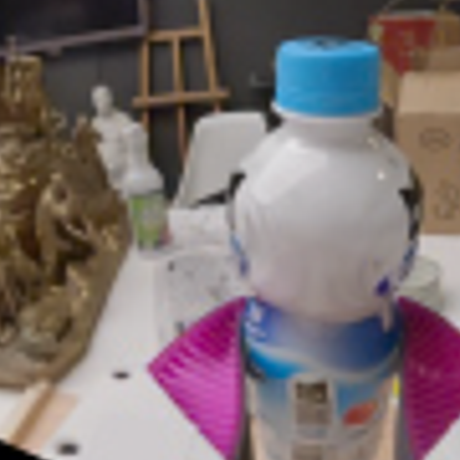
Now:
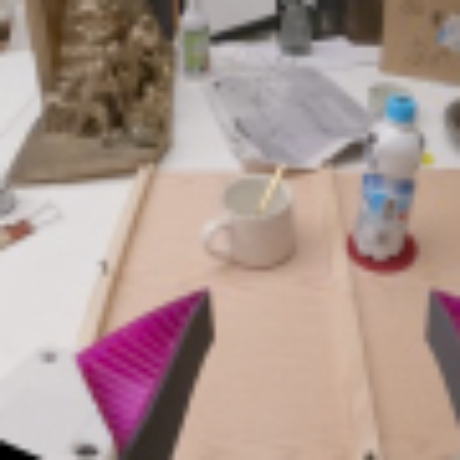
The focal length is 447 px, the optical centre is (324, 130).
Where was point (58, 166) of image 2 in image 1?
out of view
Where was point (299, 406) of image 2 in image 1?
out of view
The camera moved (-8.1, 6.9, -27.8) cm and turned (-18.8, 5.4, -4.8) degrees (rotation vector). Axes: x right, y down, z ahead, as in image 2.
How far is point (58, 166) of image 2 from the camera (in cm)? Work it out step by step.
In image 1: out of view, so can't triangulate
Depth ≈ 60.9 cm
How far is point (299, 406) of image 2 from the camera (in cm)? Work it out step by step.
In image 1: out of view, so can't triangulate
Depth ≈ 35.9 cm
